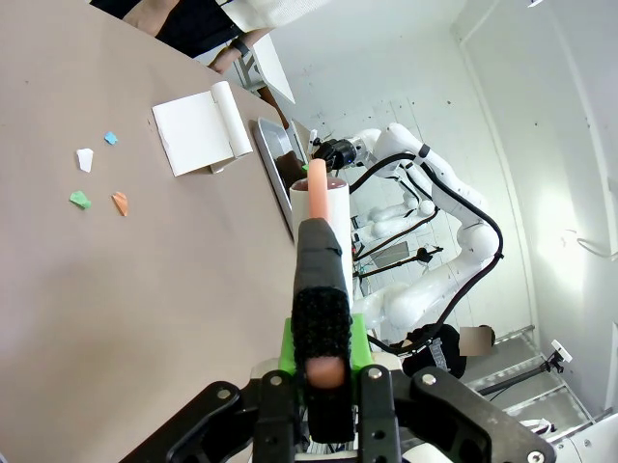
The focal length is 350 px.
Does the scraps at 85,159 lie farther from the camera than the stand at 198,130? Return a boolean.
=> False
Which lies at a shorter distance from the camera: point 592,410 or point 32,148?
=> Point 32,148
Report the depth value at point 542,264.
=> 3221mm
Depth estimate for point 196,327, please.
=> 378mm
